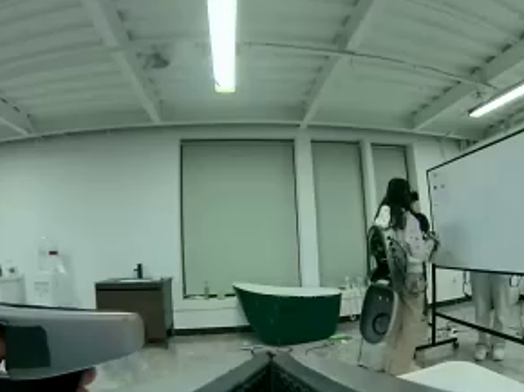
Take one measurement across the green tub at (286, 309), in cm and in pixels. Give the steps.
Physical span: about 133.6 cm
Edge pixels: (244, 313), (338, 319)
Apparent span = sqrt((338 - 244)^2 + (319 - 313)^2) = 94 px
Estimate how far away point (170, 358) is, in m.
3.315
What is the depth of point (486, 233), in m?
2.096
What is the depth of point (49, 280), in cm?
363.8
